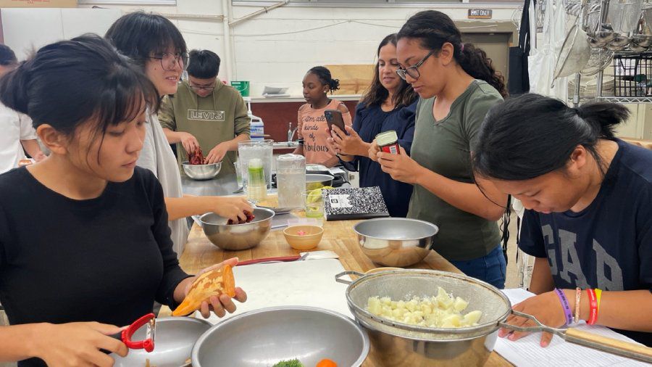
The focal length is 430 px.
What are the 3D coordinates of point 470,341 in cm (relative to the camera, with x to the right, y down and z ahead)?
(25, 27, 75)

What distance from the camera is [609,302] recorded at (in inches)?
42.1

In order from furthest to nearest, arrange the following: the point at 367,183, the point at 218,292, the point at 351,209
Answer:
the point at 367,183 > the point at 351,209 > the point at 218,292

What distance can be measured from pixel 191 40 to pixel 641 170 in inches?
221

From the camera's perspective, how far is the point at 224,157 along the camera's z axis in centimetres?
359

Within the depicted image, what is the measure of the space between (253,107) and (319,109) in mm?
2062

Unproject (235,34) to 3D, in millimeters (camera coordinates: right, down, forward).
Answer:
(-1210, -1998, 5836)

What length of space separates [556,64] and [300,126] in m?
2.21

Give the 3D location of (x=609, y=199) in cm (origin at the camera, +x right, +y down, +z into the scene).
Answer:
(75, 4, 116)

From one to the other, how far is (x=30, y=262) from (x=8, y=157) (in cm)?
302

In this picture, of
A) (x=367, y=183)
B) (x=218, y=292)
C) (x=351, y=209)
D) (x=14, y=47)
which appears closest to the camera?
(x=218, y=292)

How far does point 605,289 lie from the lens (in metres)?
1.22

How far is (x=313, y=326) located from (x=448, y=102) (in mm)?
1183

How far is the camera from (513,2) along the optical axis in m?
6.21

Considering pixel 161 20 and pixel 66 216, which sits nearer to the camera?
pixel 66 216

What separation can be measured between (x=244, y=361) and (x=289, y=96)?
5.01 meters

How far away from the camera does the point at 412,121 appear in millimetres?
2336

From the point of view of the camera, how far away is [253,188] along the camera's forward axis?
7.60 feet

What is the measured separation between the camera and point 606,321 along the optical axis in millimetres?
1071

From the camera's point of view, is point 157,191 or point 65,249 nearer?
point 65,249

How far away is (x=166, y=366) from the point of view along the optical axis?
0.90 metres

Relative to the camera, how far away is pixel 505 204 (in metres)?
1.55
